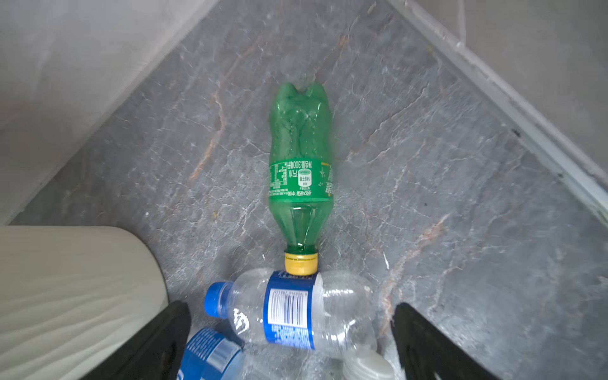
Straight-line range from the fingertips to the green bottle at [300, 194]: 0.094 meters.
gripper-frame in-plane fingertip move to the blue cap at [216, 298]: 0.070 meters left, then 0.094 meters down.
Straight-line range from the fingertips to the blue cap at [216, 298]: 0.141 meters.
